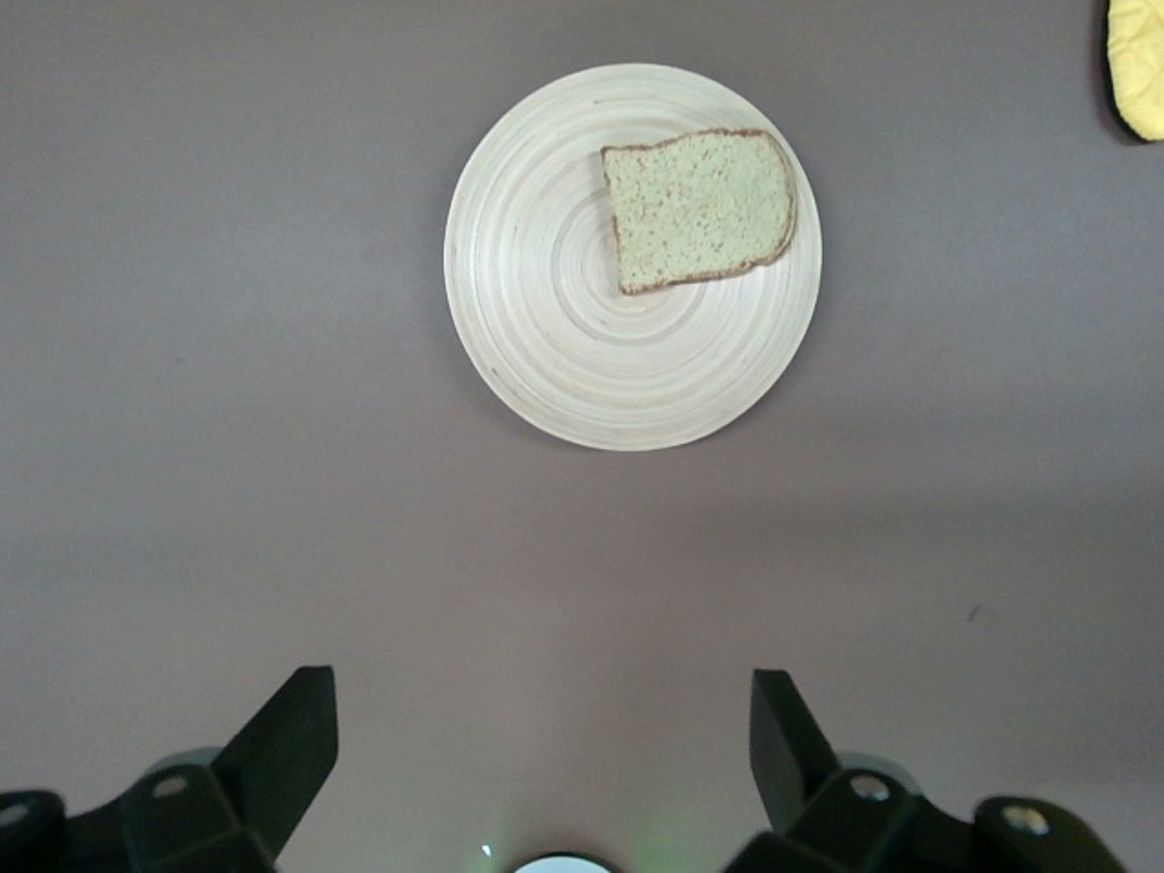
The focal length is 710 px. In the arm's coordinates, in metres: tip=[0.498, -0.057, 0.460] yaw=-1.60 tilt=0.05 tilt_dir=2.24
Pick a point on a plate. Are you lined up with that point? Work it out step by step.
Plate: at (604, 368)
Spot straight below the gripper: (598, 449)
Offset right in the image ≈ 0.008 m
Offset up in the image ≈ 0.071 m
Image right, in the arm's axes = (cos(yaw), sin(yaw)) = (cos(-1.60), sin(-1.60)) = (-0.029, -1.000)
Image up, in the arm's axes = (-sin(yaw), cos(yaw)) = (1.000, -0.029)
Move = offset right × image right + offset up × image up = 0.008 × (-0.029, -1.000) + 0.071 × (1.000, -0.029) = (0.071, -0.010) m
New position = tip + move = (0.498, -0.057) + (0.071, -0.010) = (0.569, -0.067) m
Distance to move = √(0.071² + (-0.010)²) = 0.072 m
Lined up (within 0.02 m)? 0.072 ≥ 0.02, so no
